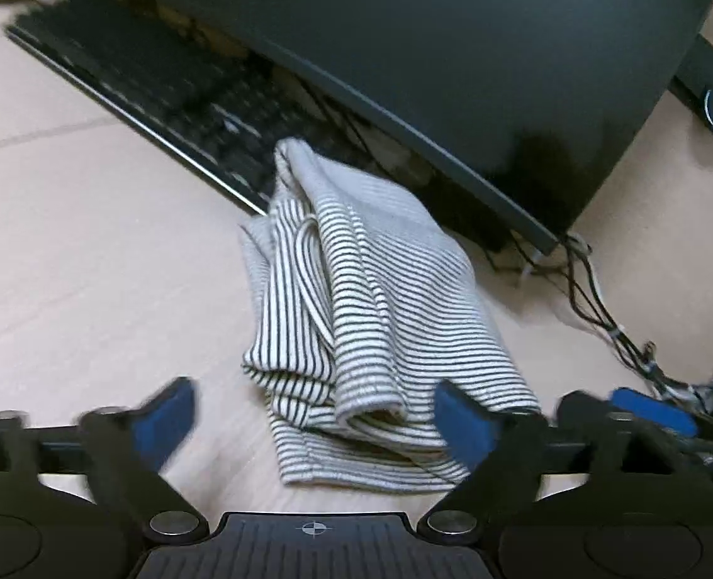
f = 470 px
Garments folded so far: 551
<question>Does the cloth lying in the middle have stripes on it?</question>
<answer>Yes, it does.</answer>
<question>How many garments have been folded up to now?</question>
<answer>So far, 551 garments have been folded.</answer>
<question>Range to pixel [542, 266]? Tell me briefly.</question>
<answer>Somewhere near 57.3 cm.</answer>
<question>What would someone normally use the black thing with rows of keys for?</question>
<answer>Typing on a computer.</answer>
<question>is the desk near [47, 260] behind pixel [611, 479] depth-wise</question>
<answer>yep</answer>
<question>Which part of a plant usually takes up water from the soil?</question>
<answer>The roots.</answer>
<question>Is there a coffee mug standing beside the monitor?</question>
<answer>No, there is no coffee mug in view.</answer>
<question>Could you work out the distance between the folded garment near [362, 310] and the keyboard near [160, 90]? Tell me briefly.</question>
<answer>Around 31.0 cm.</answer>
